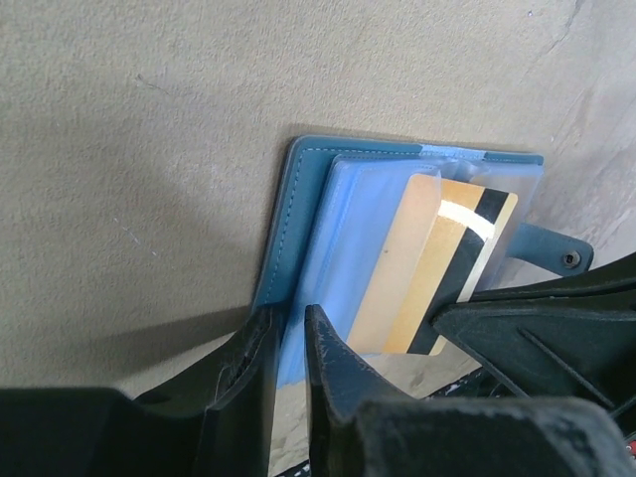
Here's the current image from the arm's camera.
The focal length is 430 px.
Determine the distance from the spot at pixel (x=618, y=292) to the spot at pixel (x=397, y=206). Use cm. Around 11.0 centimeters.
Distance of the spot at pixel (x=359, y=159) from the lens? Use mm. Close to 138 millimeters.
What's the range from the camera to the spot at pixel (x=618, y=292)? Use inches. The spot at pixel (x=618, y=292) sits about 7.2 inches away.
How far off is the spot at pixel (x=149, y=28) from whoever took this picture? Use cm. 9.1 centimeters or so.
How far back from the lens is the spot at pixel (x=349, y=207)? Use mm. It's 142 millimeters away.
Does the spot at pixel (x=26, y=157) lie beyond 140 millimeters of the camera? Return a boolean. false
